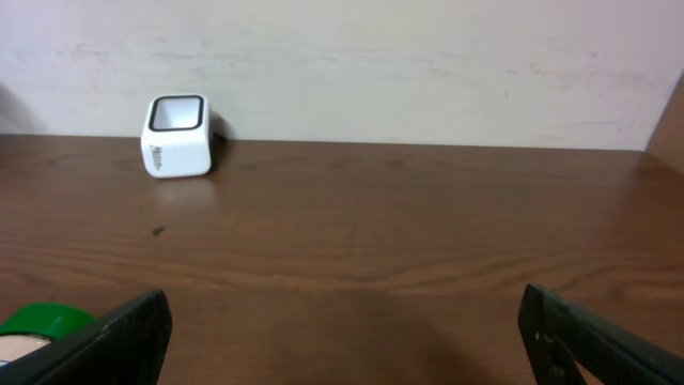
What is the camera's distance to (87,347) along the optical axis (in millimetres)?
67

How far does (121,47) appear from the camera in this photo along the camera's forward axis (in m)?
0.541

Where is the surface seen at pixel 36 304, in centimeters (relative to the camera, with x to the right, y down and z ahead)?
(-19.6, 7.3, 22.2)

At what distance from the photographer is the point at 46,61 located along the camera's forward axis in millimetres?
554

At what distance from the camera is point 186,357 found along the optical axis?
0.846 feet

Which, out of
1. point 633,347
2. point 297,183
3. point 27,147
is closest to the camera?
point 633,347

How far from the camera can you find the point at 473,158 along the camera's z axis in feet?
1.857

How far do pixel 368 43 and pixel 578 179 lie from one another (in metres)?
0.376

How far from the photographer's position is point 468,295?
12.34 inches

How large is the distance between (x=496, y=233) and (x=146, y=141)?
45.4 cm

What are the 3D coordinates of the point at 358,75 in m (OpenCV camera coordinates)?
(0.032, -0.186, 0.556)

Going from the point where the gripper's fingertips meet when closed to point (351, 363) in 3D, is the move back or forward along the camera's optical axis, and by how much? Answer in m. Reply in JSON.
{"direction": "forward", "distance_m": 0.161}

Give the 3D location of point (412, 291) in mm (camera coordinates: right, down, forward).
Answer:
(67, 92, 318)

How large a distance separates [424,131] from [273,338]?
1.456 feet

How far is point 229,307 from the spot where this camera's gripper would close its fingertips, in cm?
23.4

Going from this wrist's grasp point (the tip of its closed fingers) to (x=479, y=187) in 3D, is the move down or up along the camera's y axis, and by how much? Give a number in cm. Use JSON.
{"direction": "up", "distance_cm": 4.0}

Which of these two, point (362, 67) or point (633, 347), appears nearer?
point (633, 347)

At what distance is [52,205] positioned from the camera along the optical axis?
1.393ft

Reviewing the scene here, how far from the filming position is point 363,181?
49.1 centimetres

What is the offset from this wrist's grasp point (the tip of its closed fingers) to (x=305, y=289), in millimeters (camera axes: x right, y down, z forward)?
(-31, 55, 223)

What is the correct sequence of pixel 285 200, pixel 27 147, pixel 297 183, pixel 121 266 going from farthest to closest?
1. pixel 27 147
2. pixel 297 183
3. pixel 285 200
4. pixel 121 266

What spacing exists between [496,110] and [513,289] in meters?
0.359

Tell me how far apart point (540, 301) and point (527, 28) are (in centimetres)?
56.0

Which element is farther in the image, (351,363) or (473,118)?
(473,118)

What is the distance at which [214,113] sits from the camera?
0.592 metres

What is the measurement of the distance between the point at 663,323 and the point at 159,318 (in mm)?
385

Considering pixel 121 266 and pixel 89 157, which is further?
pixel 89 157
